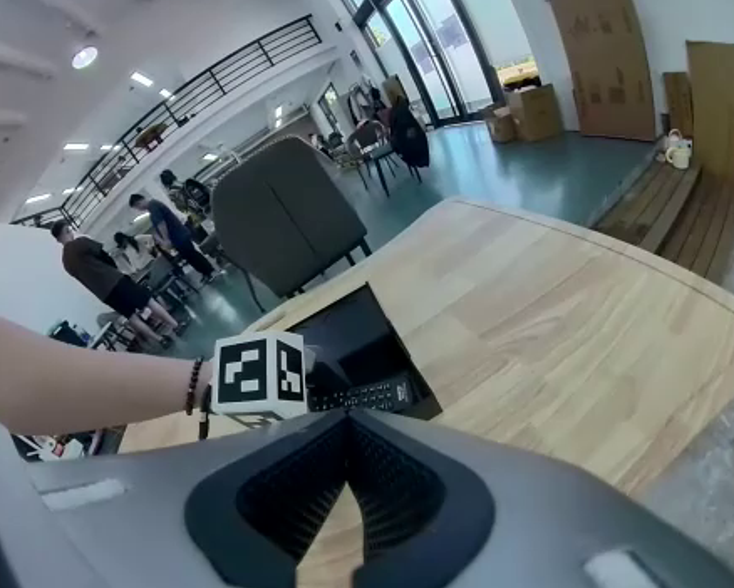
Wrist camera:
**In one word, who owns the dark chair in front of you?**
Unknown

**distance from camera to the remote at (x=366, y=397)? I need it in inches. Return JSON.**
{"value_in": 12.9}

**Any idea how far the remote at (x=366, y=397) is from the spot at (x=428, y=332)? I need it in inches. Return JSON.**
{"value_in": 5.8}

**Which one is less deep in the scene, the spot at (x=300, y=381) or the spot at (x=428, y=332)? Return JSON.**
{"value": "spot at (x=300, y=381)"}

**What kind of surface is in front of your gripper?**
It is a light wooden tabletop.

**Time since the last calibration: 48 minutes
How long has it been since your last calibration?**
It has been 48 minutes since the last calibration.

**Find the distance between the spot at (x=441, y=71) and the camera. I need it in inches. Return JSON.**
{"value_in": 114.7}

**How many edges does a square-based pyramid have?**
A square-based pyramid has eight edges.

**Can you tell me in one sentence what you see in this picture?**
A person's arm with a beaded bracelet reaches over a wooden table next to a cube with black-and-white markers, with a chair and several people in a large room behind it.

